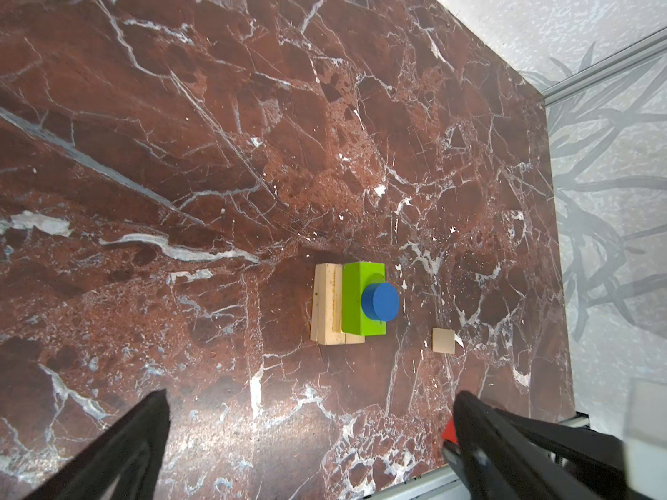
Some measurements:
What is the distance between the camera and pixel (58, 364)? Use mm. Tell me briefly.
From the viewpoint of this photo, pixel (58, 364) is 182 mm away.

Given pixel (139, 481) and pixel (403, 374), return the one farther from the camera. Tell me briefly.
Of the pair pixel (139, 481) and pixel (403, 374), the one farther out is pixel (403, 374).

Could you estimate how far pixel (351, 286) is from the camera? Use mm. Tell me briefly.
The z-distance from the camera to pixel (351, 286) is 262 mm.

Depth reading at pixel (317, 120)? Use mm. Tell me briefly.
Pixel (317, 120) lies at roughly 336 mm from the camera.

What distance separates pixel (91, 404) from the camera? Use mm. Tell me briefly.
From the viewpoint of this photo, pixel (91, 404) is 190 mm away.

